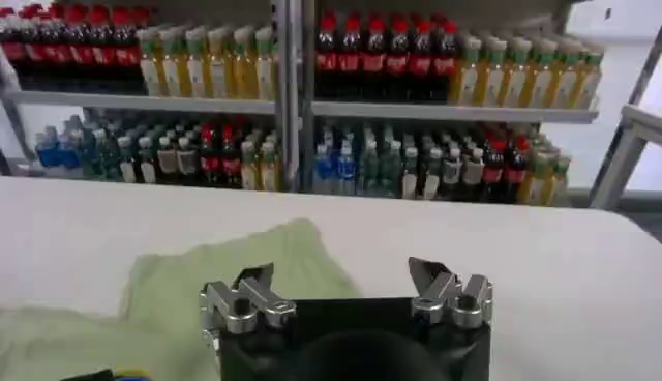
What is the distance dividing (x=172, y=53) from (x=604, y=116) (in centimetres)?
179.3

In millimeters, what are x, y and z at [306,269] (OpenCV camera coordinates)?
(-25, 63, 297)

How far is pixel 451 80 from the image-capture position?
104.9 centimetres

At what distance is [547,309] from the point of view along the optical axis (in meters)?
0.267

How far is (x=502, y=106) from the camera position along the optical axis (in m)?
1.053

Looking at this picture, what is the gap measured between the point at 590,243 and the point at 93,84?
134.3 centimetres

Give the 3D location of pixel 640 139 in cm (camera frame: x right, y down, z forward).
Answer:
(79.7, -15.1, 88.4)

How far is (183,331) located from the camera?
9.28 inches

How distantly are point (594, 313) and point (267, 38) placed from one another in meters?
1.018

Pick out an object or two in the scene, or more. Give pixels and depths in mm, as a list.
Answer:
- shirt (175, 299): 261 mm

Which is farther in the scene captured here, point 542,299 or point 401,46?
point 401,46

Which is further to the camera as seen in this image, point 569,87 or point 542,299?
point 569,87

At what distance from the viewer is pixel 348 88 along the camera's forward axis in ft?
3.524

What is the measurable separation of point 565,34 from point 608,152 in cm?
51.6

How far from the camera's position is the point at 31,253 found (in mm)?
304

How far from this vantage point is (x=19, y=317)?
9.54 inches

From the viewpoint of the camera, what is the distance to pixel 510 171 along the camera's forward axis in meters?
1.123

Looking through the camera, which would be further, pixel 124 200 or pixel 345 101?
pixel 345 101
